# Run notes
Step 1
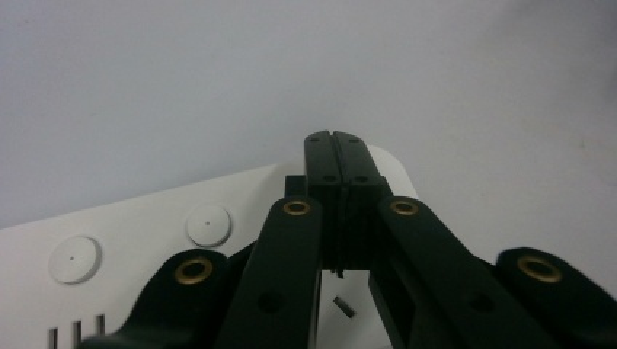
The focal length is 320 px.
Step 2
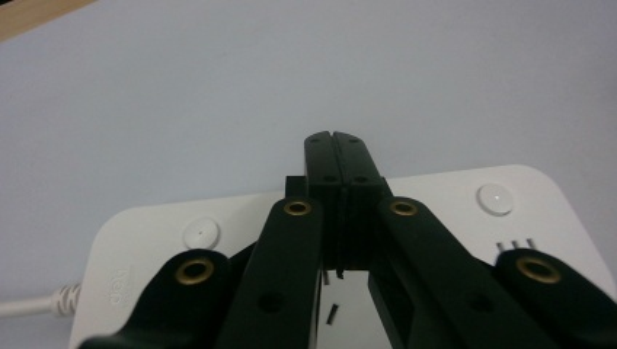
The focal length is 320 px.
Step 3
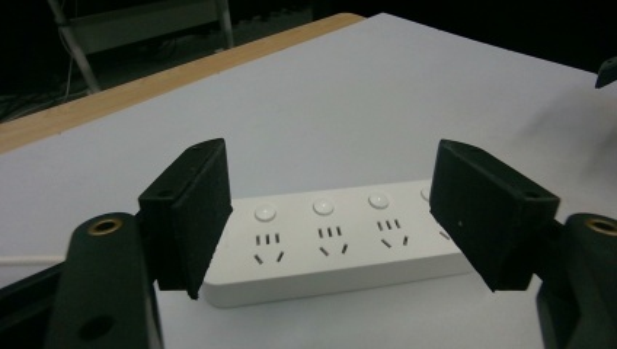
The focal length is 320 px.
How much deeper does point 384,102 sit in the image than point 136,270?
It's 13 inches farther away.
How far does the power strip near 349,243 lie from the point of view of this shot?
8 inches from the camera.
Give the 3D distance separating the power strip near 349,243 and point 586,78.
~19 inches
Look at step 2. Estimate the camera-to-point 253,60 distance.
Close to 9 inches.
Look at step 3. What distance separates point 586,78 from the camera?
Depth: 18 inches.
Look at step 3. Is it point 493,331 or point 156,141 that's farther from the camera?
point 156,141
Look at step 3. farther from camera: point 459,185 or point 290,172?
Point 290,172, by depth.
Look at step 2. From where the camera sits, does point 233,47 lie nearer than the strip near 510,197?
no
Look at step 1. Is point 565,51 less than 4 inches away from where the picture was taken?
no
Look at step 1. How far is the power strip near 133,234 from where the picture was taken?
Maybe 4 inches.
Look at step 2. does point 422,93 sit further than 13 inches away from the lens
no
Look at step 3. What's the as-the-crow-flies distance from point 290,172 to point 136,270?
I get 10 inches.
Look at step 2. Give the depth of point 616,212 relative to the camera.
It's about 6 inches away.
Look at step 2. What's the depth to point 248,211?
The depth is 5 inches.
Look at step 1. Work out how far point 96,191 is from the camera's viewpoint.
The depth is 6 inches.
